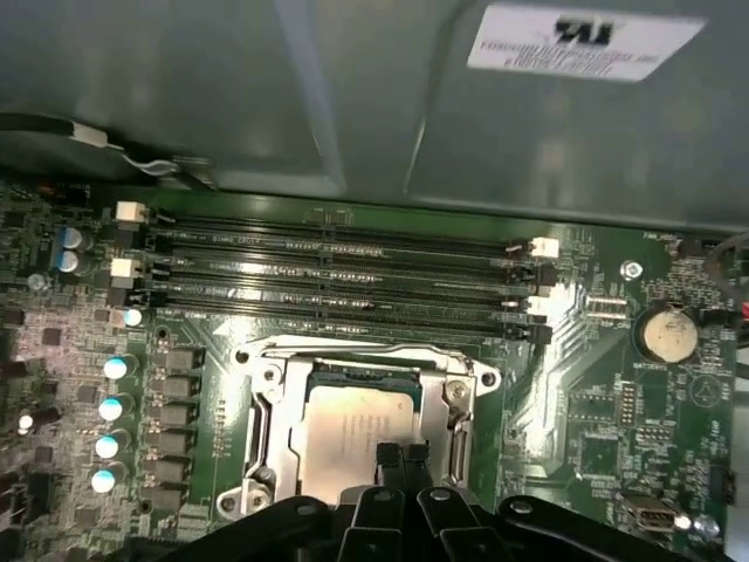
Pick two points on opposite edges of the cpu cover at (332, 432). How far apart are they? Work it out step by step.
True span ≈ 8.3 cm
Edge pixels: (247, 427), (473, 441)
Span in pixels = √((473 − 247)² + (441 − 427)²) = 226 px
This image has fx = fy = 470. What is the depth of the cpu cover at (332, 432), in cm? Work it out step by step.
Depth = focal length × true span / span in pixels = 470 × 8.3 / 226 = 17.3 cm
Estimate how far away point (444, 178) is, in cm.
14.6
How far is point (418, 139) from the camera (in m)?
0.116
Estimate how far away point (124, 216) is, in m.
0.162
